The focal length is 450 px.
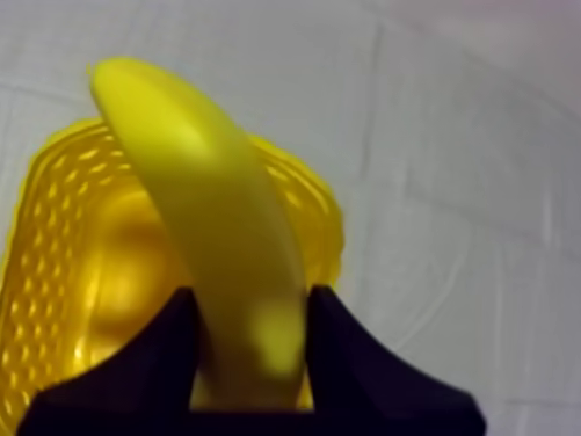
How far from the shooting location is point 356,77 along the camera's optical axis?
0.401m

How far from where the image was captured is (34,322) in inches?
9.23

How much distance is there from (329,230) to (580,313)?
1.203 ft

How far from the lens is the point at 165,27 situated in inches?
14.12

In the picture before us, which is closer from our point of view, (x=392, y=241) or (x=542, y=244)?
(x=392, y=241)

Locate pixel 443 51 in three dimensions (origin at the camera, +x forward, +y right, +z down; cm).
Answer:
(44.3, 16.6, -17.9)

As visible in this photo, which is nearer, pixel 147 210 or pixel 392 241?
pixel 147 210

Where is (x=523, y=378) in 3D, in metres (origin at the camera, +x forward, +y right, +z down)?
(0.391, 0.237, 0.161)

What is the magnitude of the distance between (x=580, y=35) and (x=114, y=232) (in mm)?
495

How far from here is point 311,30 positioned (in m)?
0.399

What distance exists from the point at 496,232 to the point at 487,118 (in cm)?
12.3

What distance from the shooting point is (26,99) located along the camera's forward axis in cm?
31.1

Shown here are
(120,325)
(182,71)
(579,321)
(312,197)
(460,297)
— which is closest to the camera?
(312,197)

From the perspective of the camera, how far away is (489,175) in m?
0.425

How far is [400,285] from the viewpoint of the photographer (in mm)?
370

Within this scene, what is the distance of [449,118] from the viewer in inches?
16.67

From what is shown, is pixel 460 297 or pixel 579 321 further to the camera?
pixel 579 321

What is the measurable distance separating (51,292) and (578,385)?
526 millimetres

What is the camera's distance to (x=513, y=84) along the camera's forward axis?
466 mm

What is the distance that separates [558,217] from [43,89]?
530 millimetres

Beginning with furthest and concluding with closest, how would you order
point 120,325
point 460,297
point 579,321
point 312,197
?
1. point 579,321
2. point 460,297
3. point 120,325
4. point 312,197

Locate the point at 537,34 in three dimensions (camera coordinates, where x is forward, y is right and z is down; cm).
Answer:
(40.4, 26.8, -19.7)

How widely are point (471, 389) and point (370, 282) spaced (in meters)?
0.147
